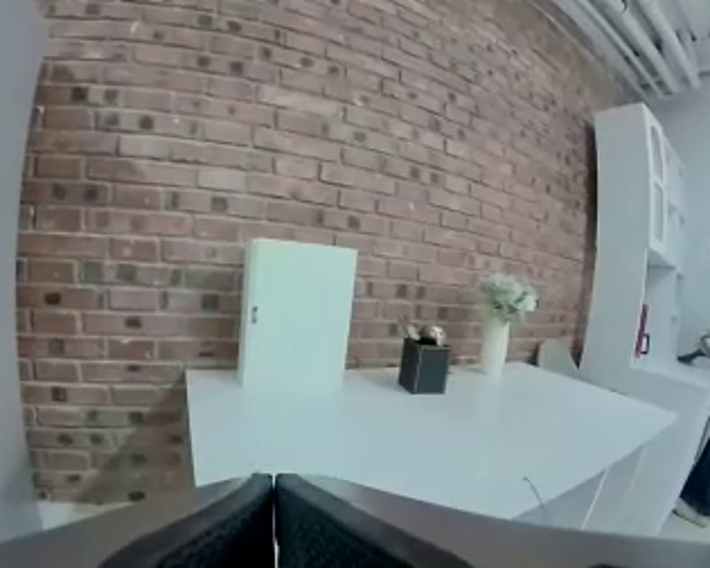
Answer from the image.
Looking through the camera, the point at <575, 285> is about 1442 millimeters away.
The distance between the lens and the point at <350, 359> is 948 millimeters.
From where the picture was taken, the point at <359, 262> is about 925 millimeters away.
